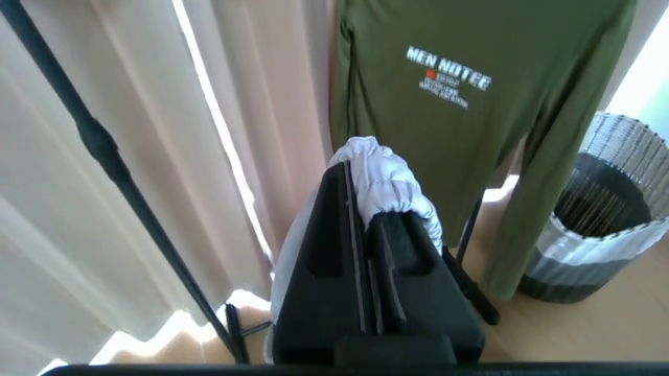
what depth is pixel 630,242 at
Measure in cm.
Maybe 72.0 cm.
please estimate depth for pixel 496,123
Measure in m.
That's 0.527 m.
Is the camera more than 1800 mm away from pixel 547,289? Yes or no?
No.
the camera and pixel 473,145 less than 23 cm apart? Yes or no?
No.
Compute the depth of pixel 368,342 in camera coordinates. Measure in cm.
Roughly 6.4 cm.
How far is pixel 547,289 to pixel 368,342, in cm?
I'd say 110.8 cm.
